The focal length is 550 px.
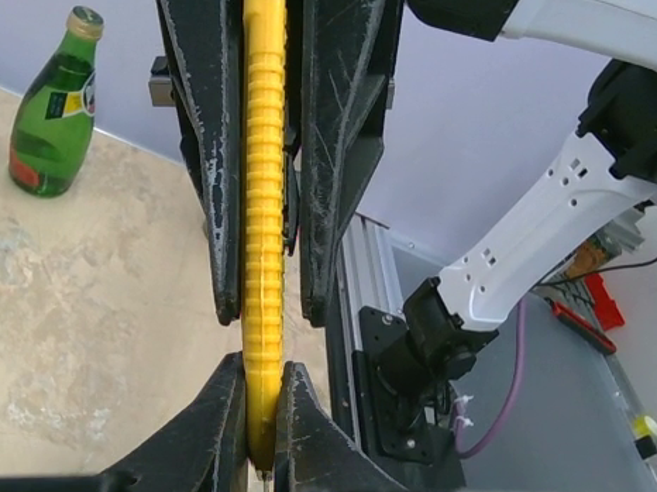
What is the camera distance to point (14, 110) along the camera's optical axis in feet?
1.981

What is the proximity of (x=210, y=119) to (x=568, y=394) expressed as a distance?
867 millimetres

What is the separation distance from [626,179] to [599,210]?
0.033 m

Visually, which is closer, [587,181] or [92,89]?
[587,181]

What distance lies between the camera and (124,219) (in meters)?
0.586

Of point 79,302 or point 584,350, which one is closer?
point 79,302

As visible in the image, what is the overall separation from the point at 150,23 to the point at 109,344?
1.238 feet

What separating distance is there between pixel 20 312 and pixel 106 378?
92mm

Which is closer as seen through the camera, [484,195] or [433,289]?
[433,289]

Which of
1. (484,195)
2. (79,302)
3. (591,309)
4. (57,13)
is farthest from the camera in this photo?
(591,309)

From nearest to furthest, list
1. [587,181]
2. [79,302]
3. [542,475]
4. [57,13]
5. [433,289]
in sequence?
[587,181]
[79,302]
[433,289]
[57,13]
[542,475]

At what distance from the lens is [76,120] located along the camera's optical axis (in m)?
0.496

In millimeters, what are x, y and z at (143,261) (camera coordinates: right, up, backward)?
(-192, -16, -559)

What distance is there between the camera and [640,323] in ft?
3.681

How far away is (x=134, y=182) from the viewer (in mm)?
634

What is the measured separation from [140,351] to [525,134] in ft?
1.910

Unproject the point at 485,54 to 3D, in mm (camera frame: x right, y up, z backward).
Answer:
(191, 234, -696)

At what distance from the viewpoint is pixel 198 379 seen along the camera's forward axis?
1.638 feet

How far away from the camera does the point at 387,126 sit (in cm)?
75.4

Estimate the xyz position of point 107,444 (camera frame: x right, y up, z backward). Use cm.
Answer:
(-17.3, -15.6, -41.2)

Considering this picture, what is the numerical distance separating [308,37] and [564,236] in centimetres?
38.7

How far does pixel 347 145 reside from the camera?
134mm

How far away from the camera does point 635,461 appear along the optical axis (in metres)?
0.827
